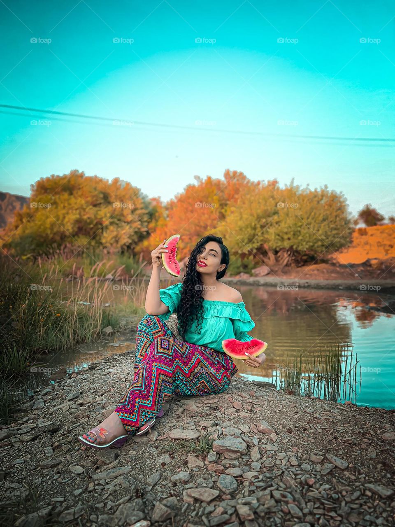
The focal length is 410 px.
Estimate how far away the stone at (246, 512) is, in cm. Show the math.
Edge pixels: (241, 504), (248, 520)
Physical span: about 8.8 cm
Apparent span = sqrt((248 - 241)^2 + (520 - 504)^2) = 17 px
Depth = focal length * physical span / apparent span = 410 * 8.8 / 17 = 212.2 cm
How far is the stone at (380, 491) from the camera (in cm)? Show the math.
Edge pixels: (364, 484), (392, 494)
Physical span: about 16.0 cm
Apparent span = sqrt((392 - 364)^2 + (494 - 484)^2) = 30 px
Depth = focal length * physical span / apparent span = 410 * 16.0 / 30 = 218.7 cm
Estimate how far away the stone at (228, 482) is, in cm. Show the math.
Edge pixels: (217, 484), (237, 484)
Physical span: about 11.8 cm
Apparent span = 237 - 217 = 20 px
Depth = focal length * physical span / apparent span = 410 * 11.8 / 20 = 241.9 cm
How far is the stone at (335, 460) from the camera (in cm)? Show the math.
Edge pixels: (325, 455), (347, 467)
Physical span: about 14.8 cm
Apparent span = sqrt((347 - 325)^2 + (467 - 455)^2) = 25 px
Depth = focal length * physical span / apparent span = 410 * 14.8 / 25 = 242.7 cm
